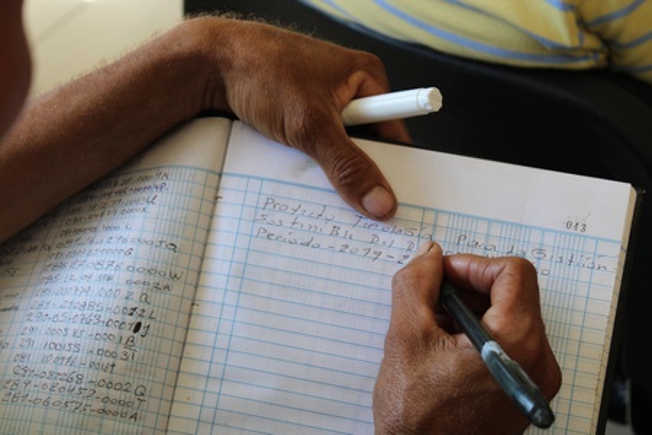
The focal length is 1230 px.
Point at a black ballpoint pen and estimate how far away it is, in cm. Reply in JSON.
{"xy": [499, 361], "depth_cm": 62.2}
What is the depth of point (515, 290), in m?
0.671
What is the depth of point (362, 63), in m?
0.777
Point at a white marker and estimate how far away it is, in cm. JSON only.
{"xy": [391, 106], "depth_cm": 72.3}
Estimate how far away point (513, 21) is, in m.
0.789
